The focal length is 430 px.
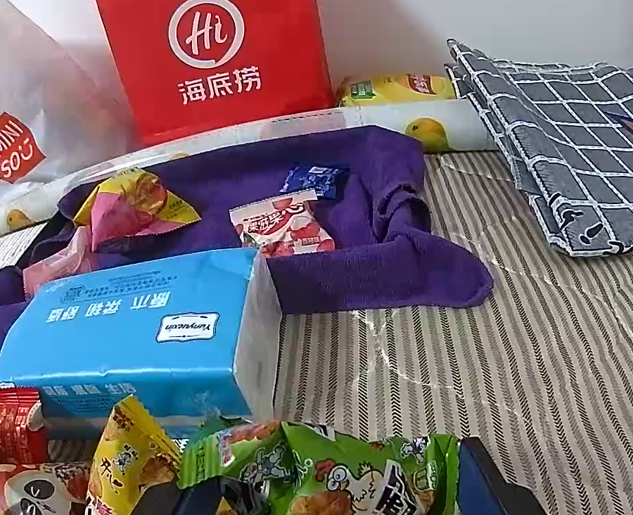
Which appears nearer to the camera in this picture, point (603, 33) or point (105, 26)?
point (105, 26)

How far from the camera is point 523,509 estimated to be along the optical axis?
0.07 meters

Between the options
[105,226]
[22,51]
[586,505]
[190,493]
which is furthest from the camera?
[22,51]

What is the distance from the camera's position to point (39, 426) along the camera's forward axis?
0.566 ft

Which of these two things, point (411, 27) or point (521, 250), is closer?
point (521, 250)

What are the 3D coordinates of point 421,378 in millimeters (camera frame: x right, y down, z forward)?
(53, 60, 208)

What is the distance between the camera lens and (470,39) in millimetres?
501

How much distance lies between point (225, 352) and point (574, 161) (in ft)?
1.01

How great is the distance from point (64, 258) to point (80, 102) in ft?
0.90

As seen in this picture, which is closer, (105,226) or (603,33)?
(105,226)

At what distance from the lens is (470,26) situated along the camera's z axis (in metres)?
0.49

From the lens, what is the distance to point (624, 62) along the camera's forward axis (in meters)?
0.47

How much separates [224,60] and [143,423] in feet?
1.30

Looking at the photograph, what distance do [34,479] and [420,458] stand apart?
0.16 metres

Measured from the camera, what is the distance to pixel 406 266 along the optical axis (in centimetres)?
24.2

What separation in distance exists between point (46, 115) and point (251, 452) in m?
0.50

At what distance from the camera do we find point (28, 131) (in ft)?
1.41

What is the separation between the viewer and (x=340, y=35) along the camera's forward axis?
1.692 ft

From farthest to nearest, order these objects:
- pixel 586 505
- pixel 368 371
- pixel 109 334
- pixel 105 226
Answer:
pixel 105 226, pixel 368 371, pixel 109 334, pixel 586 505

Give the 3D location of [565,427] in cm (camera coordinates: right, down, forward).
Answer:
(11.8, 7.6, 16.8)

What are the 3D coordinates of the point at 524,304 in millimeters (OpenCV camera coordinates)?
(124, 25, 238)

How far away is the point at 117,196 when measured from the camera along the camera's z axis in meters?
0.32

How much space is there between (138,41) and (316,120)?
224 mm
